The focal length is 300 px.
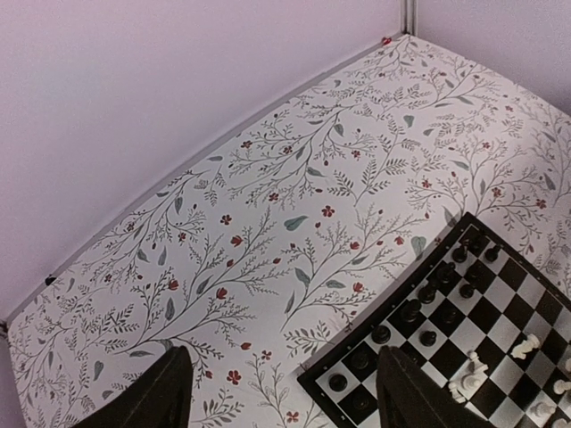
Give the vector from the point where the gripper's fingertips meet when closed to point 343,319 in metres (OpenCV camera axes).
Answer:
(0.067, 0.068, 0.221)

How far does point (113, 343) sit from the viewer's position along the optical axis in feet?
1.150

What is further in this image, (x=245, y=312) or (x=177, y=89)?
(x=177, y=89)

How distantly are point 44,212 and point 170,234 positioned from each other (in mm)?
235

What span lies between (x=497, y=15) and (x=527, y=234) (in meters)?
0.463

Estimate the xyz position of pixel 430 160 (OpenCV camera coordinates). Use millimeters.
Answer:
(214, -72, 402)

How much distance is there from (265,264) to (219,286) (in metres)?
0.064

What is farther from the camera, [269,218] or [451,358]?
[269,218]

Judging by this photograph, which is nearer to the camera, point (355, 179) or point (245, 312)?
point (245, 312)

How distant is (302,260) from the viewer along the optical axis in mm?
364

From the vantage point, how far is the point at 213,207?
44.1cm

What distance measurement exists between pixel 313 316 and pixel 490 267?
0.693ft

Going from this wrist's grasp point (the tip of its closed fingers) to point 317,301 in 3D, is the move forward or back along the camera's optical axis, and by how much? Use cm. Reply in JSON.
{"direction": "forward", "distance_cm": 23.9}

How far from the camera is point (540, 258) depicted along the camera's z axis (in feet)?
0.936

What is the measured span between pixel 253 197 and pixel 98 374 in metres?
0.343

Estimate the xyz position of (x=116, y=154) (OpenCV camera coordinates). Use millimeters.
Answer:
(-269, -89, 438)

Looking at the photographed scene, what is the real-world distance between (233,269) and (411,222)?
232mm

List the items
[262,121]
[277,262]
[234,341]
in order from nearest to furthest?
1. [234,341]
2. [277,262]
3. [262,121]

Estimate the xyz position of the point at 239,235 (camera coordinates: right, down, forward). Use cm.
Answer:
(-5.7, 3.5, 40.3)

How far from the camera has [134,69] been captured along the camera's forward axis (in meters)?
0.373

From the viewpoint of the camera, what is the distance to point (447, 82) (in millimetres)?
487

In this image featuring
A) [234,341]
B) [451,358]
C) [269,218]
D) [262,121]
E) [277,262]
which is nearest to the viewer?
[451,358]

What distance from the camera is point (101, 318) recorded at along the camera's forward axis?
0.376 metres

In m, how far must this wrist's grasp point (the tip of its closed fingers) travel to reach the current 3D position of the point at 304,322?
0.242

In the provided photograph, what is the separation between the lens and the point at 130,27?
0.331m

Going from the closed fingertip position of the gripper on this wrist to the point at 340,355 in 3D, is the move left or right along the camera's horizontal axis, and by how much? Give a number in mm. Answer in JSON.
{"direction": "right", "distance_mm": 58}

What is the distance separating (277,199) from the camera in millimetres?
422
